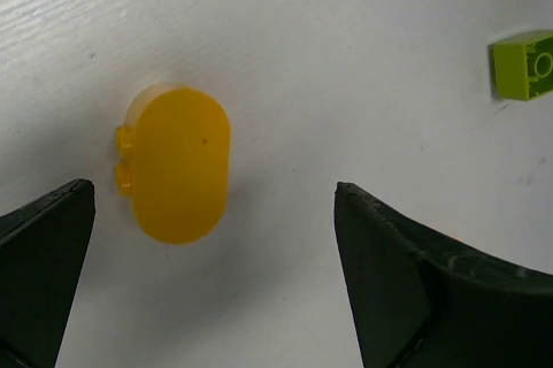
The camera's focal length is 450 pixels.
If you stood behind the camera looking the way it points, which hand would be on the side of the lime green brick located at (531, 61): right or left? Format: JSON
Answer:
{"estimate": "right"}
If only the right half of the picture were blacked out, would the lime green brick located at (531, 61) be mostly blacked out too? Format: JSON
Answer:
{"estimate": "yes"}
